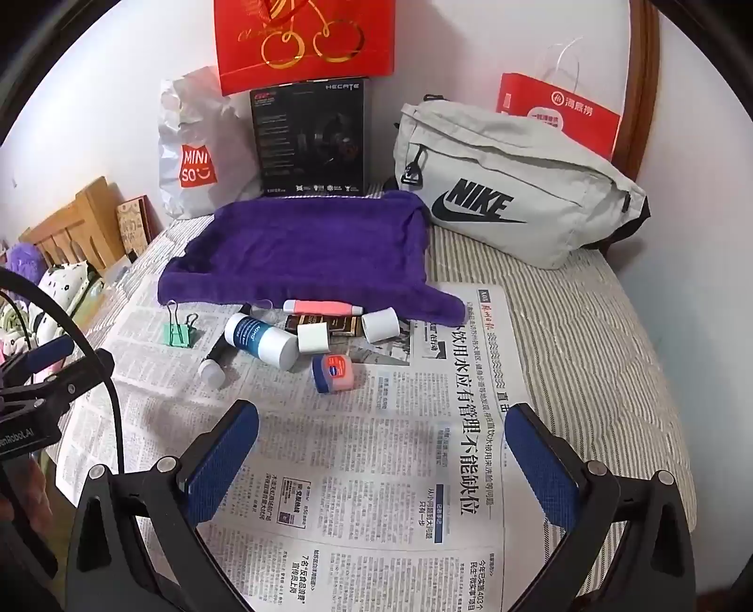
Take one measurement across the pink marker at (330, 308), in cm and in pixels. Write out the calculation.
Actual span ≈ 9.0 cm
Opposite edges: (283, 307), (363, 309)
Apparent span = √((363 − 283)² + (309 − 307)²) = 80 px
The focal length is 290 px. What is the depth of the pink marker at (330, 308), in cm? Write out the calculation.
Distance = focal length × actual span / apparent span = 290 × 9.0 / 80 = 32.6 cm
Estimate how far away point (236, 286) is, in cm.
31.0
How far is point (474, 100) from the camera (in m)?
0.424
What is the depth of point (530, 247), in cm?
37.2
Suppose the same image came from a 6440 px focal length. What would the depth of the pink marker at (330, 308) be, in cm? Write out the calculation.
Distance = focal length × actual span / apparent span = 6440 × 9.0 / 80 = 724.5 cm
